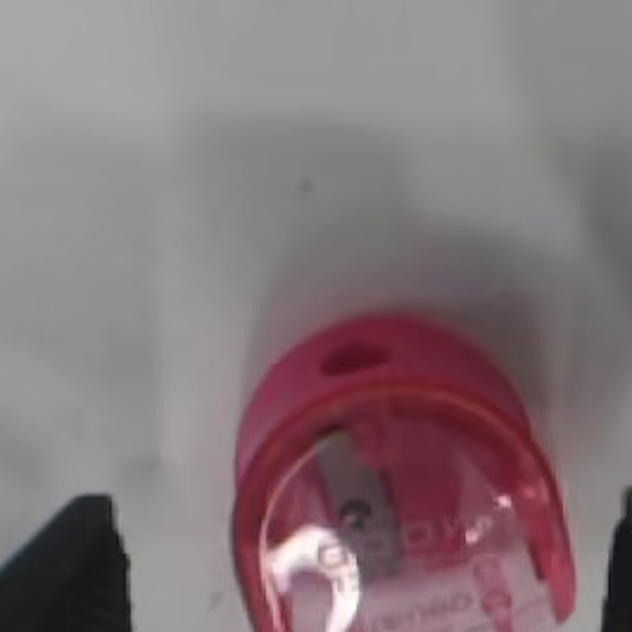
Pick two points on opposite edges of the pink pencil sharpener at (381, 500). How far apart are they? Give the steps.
Real size ≈ 3.4 cm
Edge pixels: (234, 537), (545, 460)
Size in the image = √((545 − 234)² + (537 − 460)²) = 320 px
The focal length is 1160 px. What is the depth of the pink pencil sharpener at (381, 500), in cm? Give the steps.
Depth = focal length × real size ÷ size in the image = 1160 × 3.4 ÷ 320 = 12.3 cm
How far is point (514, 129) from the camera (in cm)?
12.8
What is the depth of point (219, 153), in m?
0.126
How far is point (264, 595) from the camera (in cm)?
12.6
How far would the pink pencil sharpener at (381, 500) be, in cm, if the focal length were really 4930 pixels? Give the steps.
Depth = focal length × real size ÷ size in the image = 4930 × 3.4 ÷ 320 = 52.4 cm
